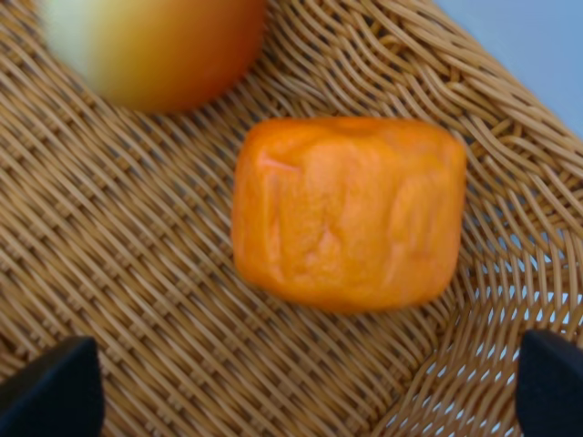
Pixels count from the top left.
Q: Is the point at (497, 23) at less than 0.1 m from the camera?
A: No.
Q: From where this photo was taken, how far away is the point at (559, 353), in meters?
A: 0.103 m.
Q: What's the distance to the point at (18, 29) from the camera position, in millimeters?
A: 201 mm.
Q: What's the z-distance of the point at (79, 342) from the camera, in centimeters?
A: 11.1 cm.
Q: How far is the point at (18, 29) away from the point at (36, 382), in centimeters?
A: 15.4 cm.
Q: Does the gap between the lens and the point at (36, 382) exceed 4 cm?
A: Yes.
